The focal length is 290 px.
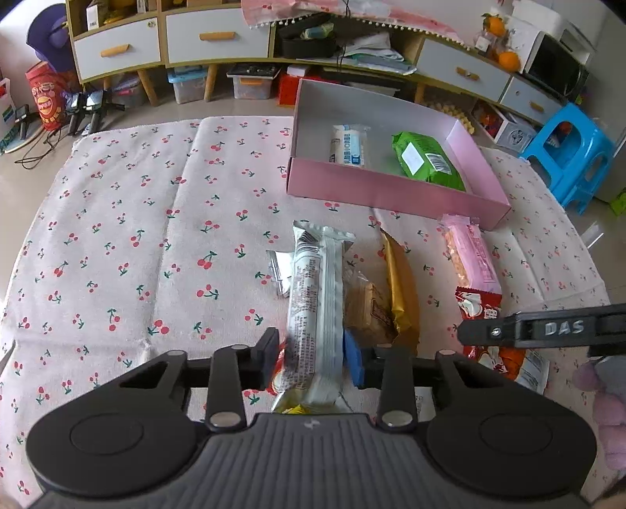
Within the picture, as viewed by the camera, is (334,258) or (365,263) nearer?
(334,258)

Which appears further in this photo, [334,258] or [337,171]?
[337,171]

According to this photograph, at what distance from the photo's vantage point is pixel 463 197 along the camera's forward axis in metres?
0.258

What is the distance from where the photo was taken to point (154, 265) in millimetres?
214

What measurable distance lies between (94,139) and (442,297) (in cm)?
46.5

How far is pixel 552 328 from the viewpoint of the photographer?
10.6 centimetres

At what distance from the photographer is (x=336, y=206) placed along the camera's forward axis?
27.2 centimetres

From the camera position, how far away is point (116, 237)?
0.222 m

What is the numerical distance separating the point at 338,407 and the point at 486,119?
5.200 ft

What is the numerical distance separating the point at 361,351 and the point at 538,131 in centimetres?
167.3

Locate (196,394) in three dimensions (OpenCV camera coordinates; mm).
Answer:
(-75, 84, 168)

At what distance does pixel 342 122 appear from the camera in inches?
14.20

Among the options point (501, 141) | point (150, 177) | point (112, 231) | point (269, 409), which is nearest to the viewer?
point (269, 409)

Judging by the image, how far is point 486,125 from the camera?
1.159m

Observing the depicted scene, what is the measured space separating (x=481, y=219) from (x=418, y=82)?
947 millimetres

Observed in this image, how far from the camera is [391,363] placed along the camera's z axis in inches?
3.51

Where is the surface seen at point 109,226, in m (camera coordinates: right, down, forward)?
(-0.190, -0.038, 0.227)

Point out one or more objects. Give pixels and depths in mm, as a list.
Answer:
- drawer cabinet (219,39): 716 mm
- long white snack bar (313,298): 158 mm
- brown biscuit packet (372,309): 180 mm
- cloth (137,235): 226 mm
- small silver wrapper (280,270): 215 mm
- gold packet (403,282): 218 mm
